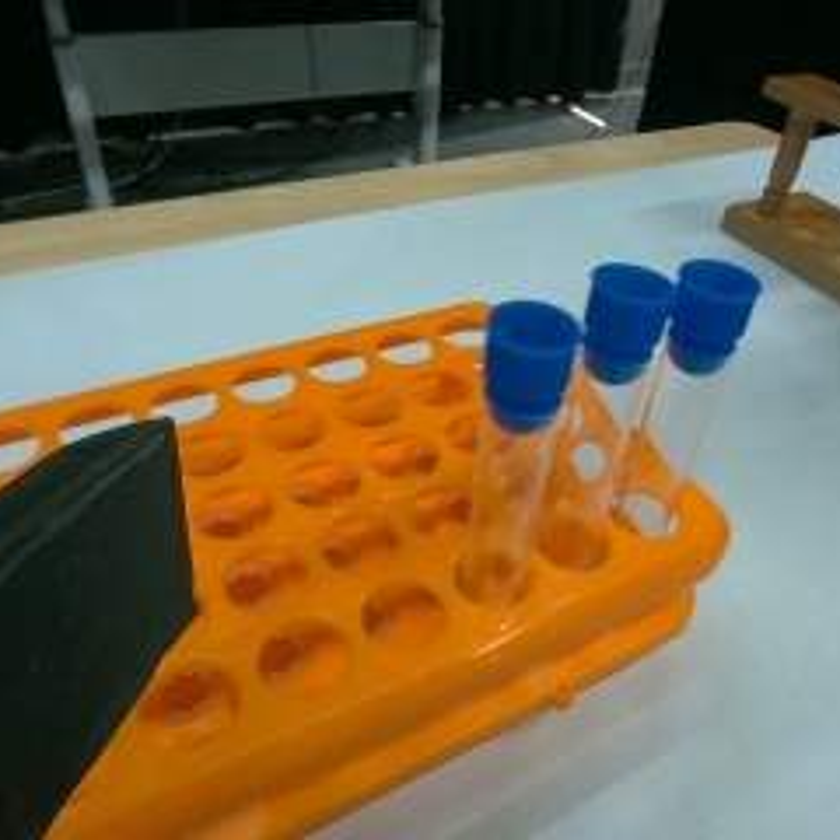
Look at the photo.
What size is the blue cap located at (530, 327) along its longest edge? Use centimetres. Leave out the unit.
2.3
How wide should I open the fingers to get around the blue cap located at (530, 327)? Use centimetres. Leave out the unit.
1.4
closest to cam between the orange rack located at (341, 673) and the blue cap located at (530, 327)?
blue cap
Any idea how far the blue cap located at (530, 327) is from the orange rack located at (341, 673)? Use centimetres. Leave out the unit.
8.0
